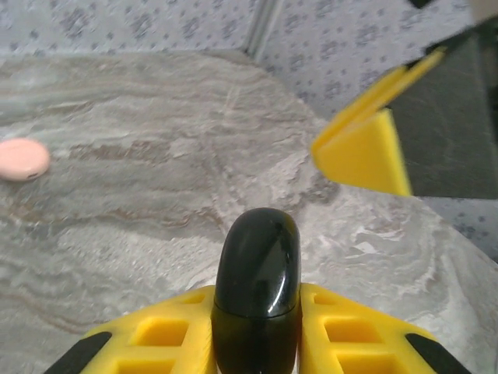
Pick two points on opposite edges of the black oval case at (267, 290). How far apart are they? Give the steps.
Physical size: about 1.9 cm
Endpoints: (215, 290), (300, 291)
Size in the image = sqrt((300 - 215)^2 + (291 - 290)^2) = 85 px
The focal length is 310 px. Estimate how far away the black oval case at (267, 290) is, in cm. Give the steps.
Depth = focal length * physical size / size in the image = 310 * 1.9 / 85 = 6.9 cm
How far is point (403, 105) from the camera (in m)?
0.100
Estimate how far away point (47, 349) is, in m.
0.222
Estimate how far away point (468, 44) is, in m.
0.090
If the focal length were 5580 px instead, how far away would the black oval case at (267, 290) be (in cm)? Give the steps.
Depth = focal length * physical size / size in the image = 5580 * 1.9 / 85 = 124.7 cm
